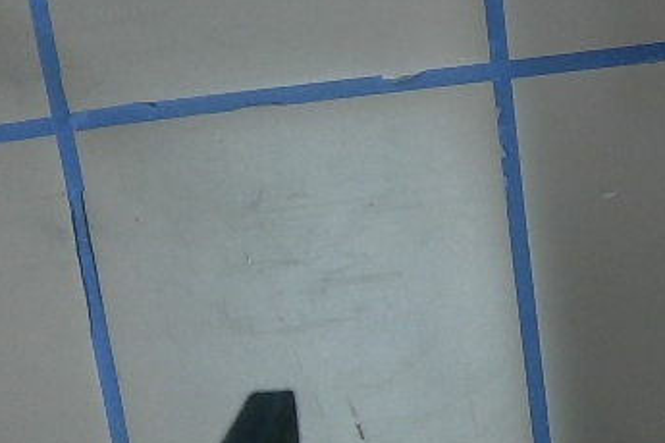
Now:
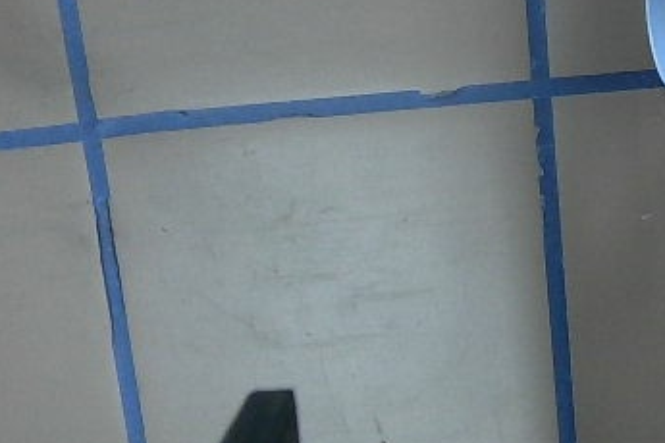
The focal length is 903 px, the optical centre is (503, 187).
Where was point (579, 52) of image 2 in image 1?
[536, 34]
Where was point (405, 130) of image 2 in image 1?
[369, 115]
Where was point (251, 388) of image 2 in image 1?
[227, 374]
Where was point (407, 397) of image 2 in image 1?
[380, 380]
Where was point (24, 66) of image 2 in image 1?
out of view
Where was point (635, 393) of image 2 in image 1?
[605, 372]
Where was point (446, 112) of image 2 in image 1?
[408, 97]
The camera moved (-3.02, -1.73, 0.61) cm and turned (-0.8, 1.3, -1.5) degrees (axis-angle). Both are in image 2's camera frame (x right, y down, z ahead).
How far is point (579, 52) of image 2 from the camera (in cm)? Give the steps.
Same point in image 1: (536, 34)
Lens distortion: small
Corrected for the turn = (536, 34) rotated by (0.8, -1.3, 1.5) degrees = (520, 22)
Disparity in x = 520 − 579 = -59 px
Pixels from centre = 520 − 503 = 17 px
Depth = (focal length × move right − pixels from centre × move ahead) / disparity = (903 × (-3.02) − 17 × 0.61) / (-59) = (-2727.06 − 10.37) / (-59) = -2737.43 / (-59) = 46.4 cm
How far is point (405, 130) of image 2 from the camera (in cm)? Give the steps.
Same point in image 1: (369, 115)
Lens distortion: small
Corrected for the turn = (369, 115) rotated by (0.8, -1.3, 1.5) degrees = (350, 98)
Disparity in x = 350 − 405 = -55 px
Pixels from centre = 350 − 503 = -153 px
Depth = (focal length × move right − pixels from centre × move ahead) / disparity = (903 × (-3.02) − (-153) × 0.61) / (-55) = (-2727.06 − (-93.33)) / (-55) = -2633.73 / (-55) = 47.9 cm
